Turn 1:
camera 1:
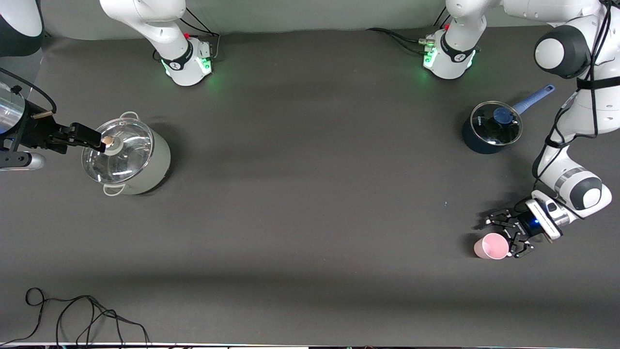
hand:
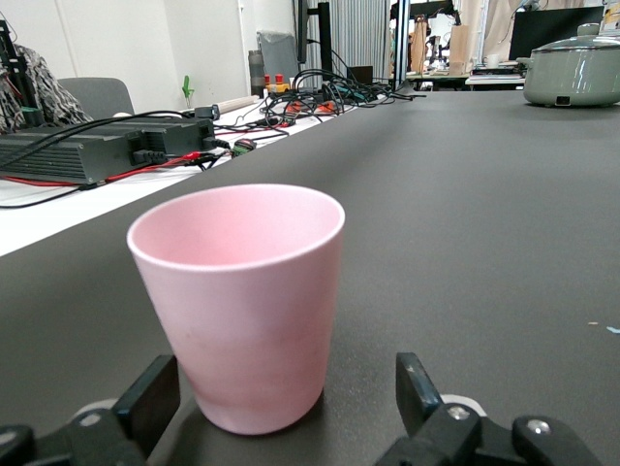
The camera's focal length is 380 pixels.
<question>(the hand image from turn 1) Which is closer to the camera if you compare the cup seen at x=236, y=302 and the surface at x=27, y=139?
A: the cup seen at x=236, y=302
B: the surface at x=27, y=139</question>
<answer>A</answer>
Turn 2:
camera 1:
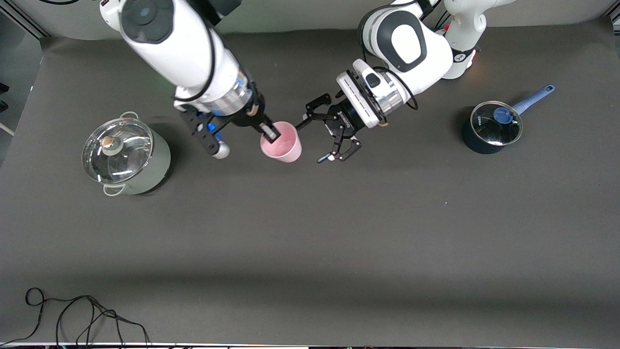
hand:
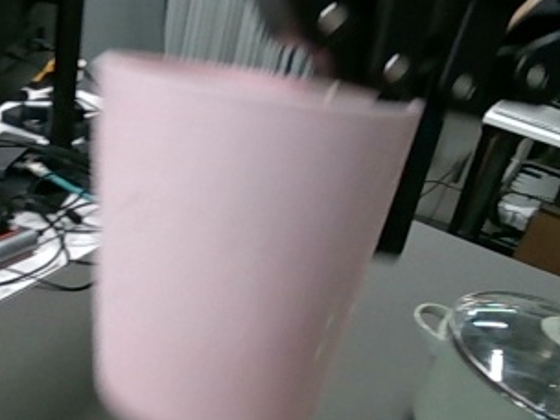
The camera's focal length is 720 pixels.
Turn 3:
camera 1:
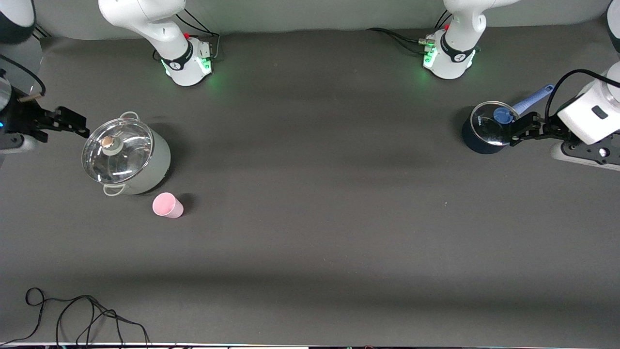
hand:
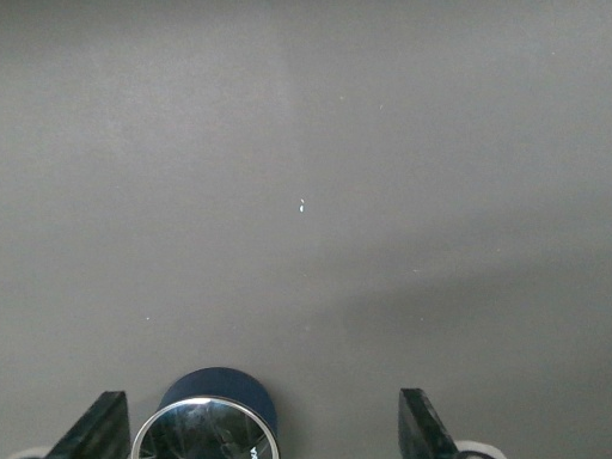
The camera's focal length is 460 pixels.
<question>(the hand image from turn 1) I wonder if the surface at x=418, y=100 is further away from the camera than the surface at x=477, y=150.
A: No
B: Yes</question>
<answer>B</answer>
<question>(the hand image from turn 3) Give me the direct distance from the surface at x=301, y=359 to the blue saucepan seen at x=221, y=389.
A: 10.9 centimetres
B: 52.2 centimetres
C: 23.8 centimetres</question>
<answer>A</answer>
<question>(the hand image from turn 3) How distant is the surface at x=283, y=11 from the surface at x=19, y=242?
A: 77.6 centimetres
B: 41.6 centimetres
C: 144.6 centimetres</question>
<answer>B</answer>
